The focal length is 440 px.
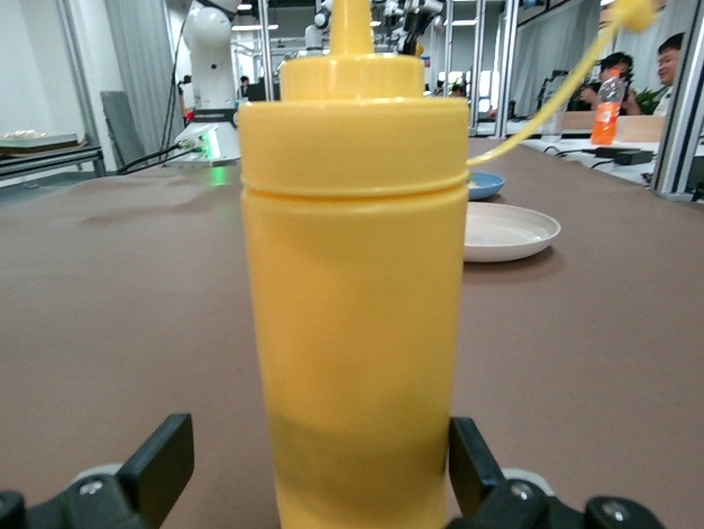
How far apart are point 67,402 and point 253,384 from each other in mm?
109

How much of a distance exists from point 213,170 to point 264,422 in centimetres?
101.5

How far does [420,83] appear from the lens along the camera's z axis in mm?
102

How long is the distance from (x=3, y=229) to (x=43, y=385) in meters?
0.495

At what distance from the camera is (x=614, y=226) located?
57.7cm

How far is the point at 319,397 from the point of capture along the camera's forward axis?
0.115m

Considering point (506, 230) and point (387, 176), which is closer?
point (387, 176)

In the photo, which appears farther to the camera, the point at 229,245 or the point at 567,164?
the point at 567,164

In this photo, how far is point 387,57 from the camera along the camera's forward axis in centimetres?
9.5

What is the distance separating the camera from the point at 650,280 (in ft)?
1.322

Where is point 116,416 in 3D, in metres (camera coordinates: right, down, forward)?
(-0.134, 0.086, 0.245)

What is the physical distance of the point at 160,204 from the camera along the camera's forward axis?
2.504 ft

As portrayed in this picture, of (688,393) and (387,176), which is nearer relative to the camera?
(387,176)

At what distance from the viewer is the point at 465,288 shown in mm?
397

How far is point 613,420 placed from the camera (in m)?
0.229

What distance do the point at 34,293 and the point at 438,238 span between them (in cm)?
44.9

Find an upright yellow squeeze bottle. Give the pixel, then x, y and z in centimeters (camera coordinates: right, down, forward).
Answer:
(356,279), at (0.1, 0.3, 10.2)

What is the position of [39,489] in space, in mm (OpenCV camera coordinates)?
(-144, 104, 199)
